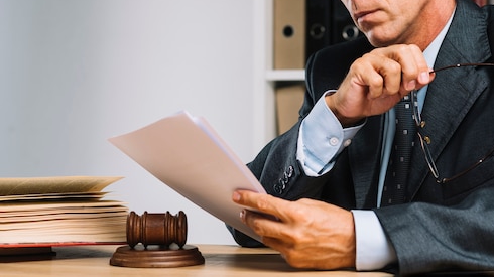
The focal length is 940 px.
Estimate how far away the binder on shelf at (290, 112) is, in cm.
269.1
